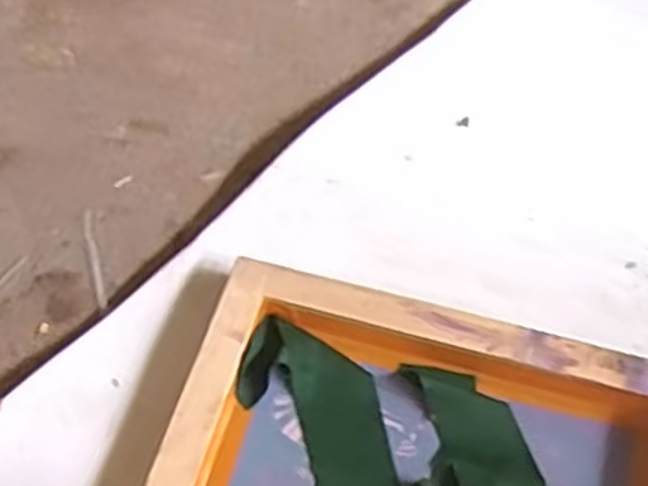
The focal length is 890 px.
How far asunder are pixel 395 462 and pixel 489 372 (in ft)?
0.37

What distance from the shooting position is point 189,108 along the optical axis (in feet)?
3.03

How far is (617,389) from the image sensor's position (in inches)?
28.16

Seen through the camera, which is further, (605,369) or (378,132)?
(378,132)

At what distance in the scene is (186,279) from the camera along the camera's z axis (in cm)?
79.0

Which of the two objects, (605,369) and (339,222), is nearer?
(605,369)

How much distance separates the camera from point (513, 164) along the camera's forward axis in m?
0.90

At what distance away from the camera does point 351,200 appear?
845mm

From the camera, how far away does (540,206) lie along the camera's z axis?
2.862ft

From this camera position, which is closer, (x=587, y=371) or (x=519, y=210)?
(x=587, y=371)

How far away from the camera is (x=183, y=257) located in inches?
31.96

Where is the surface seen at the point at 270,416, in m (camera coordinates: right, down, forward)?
(-0.044, 0.143, 0.725)

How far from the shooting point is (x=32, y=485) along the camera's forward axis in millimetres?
691

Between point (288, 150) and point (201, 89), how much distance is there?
5.20 inches

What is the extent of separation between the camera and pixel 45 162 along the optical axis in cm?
88.5

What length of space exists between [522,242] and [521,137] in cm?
13.7

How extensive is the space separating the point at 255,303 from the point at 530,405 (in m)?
0.24

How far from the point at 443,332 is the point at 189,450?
229 millimetres

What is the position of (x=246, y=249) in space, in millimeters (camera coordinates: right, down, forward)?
(-70, 7, 802)

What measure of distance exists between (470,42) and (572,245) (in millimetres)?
263

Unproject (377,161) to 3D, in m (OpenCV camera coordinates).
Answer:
(0.050, -0.078, 0.872)
